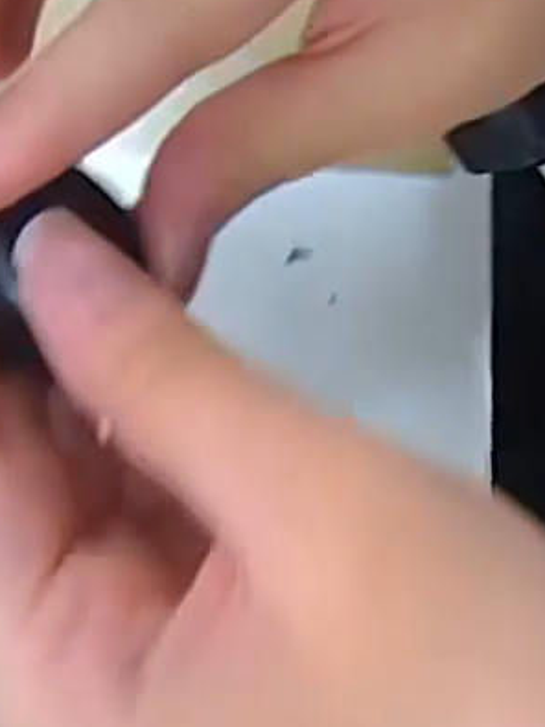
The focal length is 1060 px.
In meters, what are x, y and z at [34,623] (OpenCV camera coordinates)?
(-0.025, 0.026, 0.111)

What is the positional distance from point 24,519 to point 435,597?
0.148ft

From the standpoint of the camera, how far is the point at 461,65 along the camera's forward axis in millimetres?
147

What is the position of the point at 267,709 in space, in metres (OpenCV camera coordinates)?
(-0.001, 0.034, 0.110)

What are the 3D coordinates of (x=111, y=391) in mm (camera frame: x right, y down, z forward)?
(-19, 3, 123)

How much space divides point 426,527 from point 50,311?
49 mm

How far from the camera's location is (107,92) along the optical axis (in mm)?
123

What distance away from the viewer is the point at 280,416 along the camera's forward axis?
12.3 centimetres

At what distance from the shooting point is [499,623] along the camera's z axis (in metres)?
0.119

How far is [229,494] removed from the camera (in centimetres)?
11.8

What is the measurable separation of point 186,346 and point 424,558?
3.6 centimetres

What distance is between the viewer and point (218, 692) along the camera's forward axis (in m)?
0.110

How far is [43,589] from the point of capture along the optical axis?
11.4 cm

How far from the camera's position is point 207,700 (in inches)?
4.32

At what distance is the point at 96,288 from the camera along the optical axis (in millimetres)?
127

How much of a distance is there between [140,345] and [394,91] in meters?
0.053
